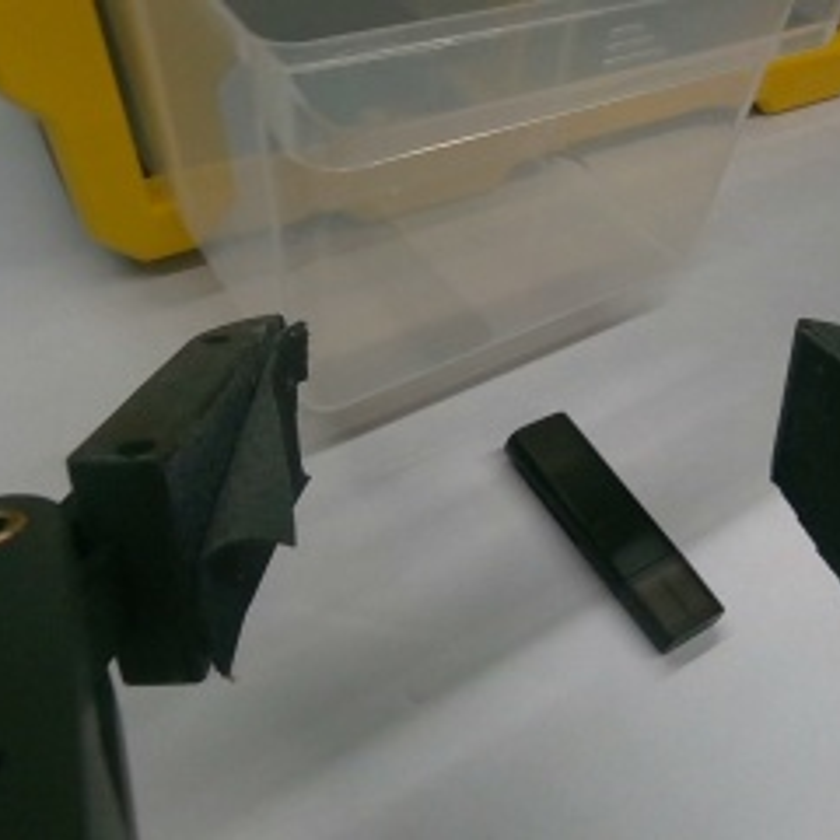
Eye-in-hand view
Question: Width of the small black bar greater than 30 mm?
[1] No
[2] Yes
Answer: 1

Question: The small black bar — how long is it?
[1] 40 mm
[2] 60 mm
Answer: 2

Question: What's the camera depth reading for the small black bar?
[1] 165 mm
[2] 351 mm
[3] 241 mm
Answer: 1

